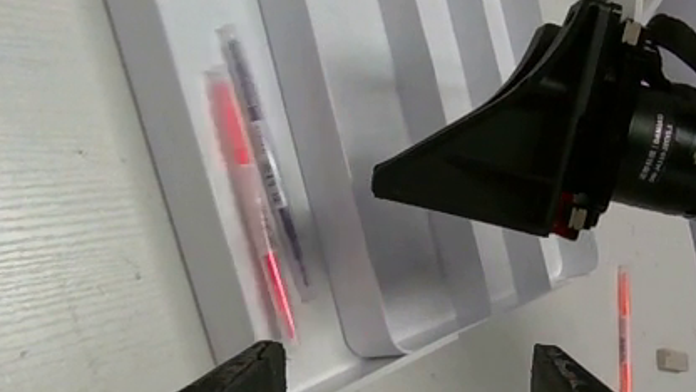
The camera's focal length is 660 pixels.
how far left-right is the pink pen near x=250, y=196 relative to the hand
left by 3.6 inches
Is the pink pen near x=250, y=196 beyond where the jaws end up after a 9.8 inches advance along their pointing direction?
nope
